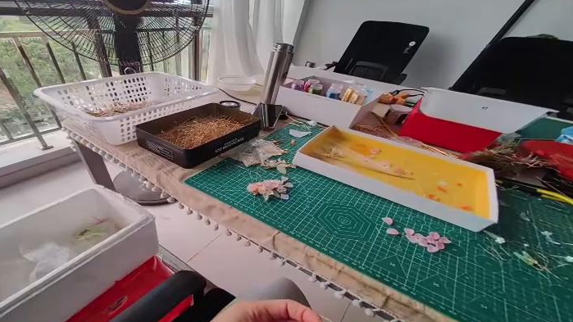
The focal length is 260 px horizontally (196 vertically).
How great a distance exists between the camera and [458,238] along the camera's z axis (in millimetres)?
451

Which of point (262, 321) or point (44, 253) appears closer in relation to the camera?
point (262, 321)

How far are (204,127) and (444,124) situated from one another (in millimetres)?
629

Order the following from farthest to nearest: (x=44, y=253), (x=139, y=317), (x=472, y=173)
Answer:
(x=472, y=173) > (x=44, y=253) > (x=139, y=317)

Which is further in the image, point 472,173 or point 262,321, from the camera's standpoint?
point 472,173

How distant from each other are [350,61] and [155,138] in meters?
2.07

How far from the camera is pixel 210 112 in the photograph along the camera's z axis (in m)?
0.60

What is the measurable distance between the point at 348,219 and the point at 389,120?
1.796 feet

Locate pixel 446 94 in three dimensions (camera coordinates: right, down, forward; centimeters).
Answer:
(31.4, -18.0, 63.4)

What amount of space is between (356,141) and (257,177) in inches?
11.96

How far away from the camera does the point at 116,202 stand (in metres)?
0.47

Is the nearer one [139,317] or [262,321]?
[262,321]

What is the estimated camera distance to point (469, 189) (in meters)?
0.58

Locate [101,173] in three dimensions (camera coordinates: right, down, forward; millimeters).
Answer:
(-553, 46, 669)

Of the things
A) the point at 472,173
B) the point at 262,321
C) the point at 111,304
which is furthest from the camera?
the point at 472,173

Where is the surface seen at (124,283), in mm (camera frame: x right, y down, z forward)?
(-342, 348, 471)

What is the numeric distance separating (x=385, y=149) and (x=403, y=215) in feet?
0.82

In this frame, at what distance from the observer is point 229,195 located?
414mm

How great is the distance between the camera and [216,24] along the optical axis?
182.8 centimetres

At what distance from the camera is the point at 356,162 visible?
1.919 feet

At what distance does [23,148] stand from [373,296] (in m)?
1.81

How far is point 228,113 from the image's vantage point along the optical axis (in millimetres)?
617

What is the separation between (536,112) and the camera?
0.61 metres
